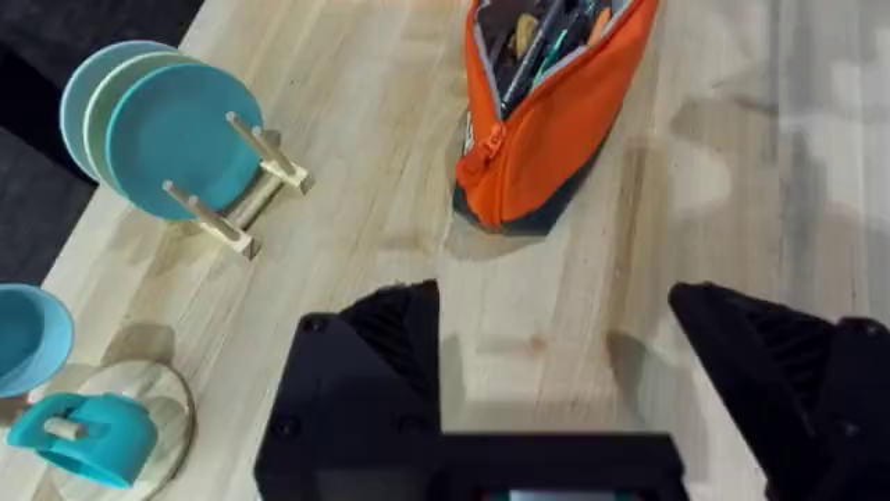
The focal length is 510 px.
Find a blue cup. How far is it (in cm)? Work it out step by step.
Pixel: (35, 317)
Edges: (36, 287), (36, 386)
Apparent size = 386 - 287 = 99 px
True size ~ 5.1 cm
Distance from the camera = focal length * true size / apparent size = 510 * 5.1 / 99 = 26.3 cm
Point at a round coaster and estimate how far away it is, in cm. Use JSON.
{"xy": [143, 380], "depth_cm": 36.0}
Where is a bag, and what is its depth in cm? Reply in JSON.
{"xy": [526, 160], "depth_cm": 32.0}
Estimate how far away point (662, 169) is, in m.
0.379
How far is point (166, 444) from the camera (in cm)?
33.9
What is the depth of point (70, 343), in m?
0.273
